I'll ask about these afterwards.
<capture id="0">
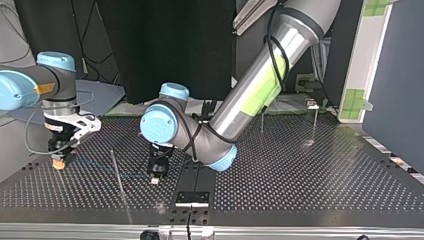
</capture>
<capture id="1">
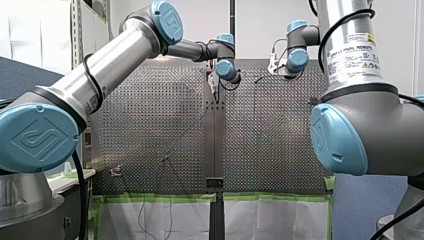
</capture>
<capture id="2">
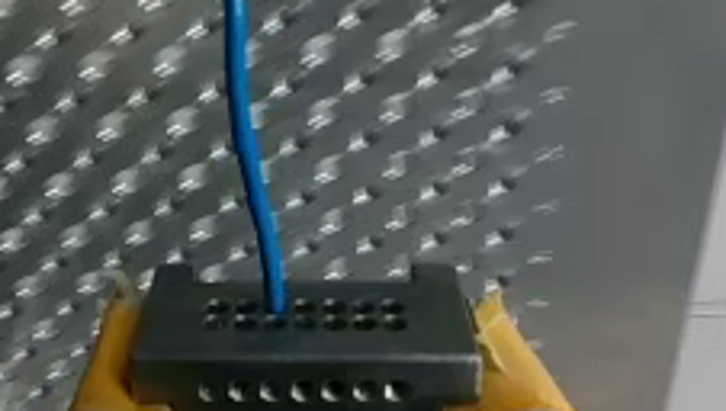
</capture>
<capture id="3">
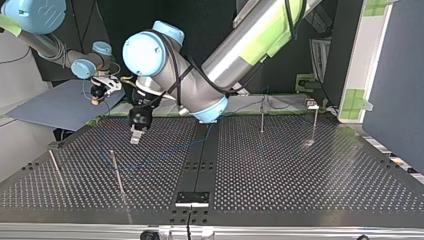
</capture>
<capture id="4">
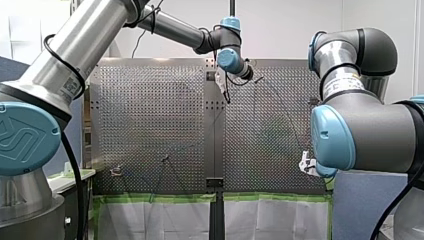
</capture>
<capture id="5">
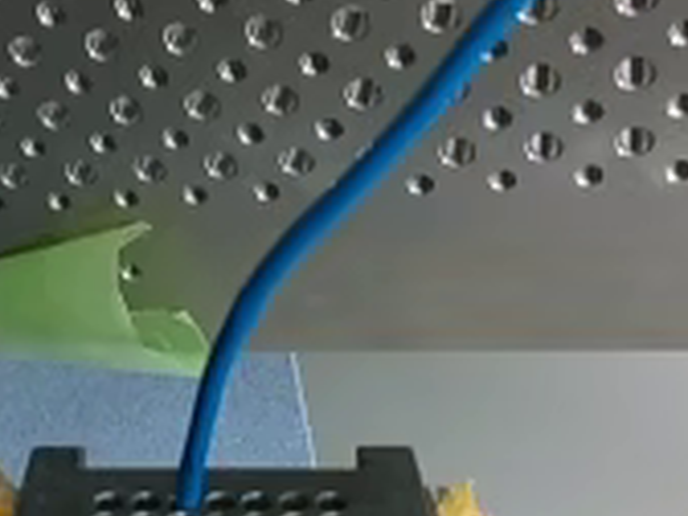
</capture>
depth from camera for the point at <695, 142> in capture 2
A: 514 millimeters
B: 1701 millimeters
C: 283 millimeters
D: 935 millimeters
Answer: C
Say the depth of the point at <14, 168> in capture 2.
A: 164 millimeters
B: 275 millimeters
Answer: B
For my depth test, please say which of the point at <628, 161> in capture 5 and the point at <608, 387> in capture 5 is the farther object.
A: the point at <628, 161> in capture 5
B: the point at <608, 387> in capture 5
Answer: B
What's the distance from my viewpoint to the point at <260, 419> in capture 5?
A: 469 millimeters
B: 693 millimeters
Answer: A
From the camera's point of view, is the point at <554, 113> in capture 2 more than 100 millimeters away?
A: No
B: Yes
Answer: B
